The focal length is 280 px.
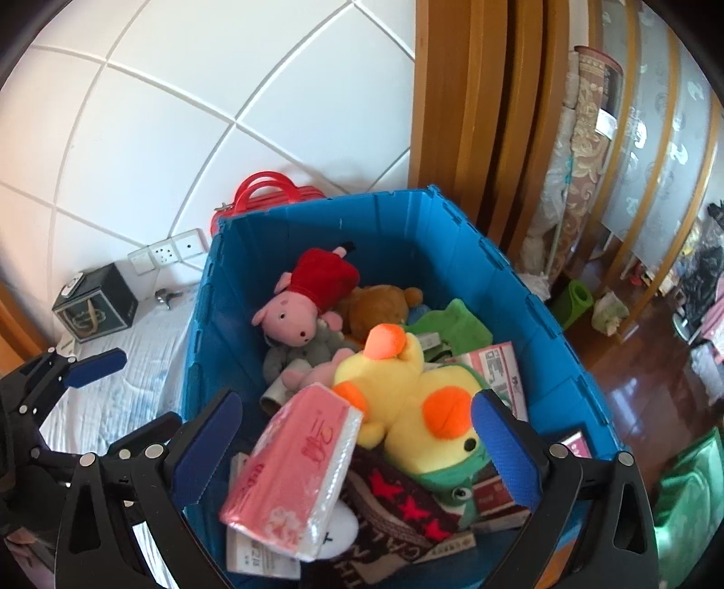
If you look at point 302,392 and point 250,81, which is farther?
point 250,81

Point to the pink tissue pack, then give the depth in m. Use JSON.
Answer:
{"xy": [294, 471], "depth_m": 0.140}

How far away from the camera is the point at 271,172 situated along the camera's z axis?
22.86 inches

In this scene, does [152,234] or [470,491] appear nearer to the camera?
[470,491]

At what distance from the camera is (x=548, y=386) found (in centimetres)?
26.1

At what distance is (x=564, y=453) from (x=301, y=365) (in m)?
0.402

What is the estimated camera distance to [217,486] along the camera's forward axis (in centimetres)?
18.5

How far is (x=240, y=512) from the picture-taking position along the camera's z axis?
11.2 cm

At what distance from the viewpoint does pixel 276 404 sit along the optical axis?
0.375 meters

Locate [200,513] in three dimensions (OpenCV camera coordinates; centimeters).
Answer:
(-12.0, 15.7, 14.7)

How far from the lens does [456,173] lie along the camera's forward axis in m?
0.659

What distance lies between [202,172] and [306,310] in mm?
469

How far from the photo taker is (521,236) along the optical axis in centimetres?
87.3

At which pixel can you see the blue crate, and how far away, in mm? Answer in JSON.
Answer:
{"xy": [398, 227], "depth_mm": 534}

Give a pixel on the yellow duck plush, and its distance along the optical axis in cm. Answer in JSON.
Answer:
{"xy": [407, 394], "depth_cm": 23.3}

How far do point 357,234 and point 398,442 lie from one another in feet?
1.312

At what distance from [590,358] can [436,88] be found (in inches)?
51.22

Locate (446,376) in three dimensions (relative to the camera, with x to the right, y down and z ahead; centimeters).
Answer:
(8.0, 5.9, 23.5)

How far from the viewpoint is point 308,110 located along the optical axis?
1.755 ft

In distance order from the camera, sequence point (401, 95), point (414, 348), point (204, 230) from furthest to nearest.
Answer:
point (204, 230) > point (401, 95) > point (414, 348)
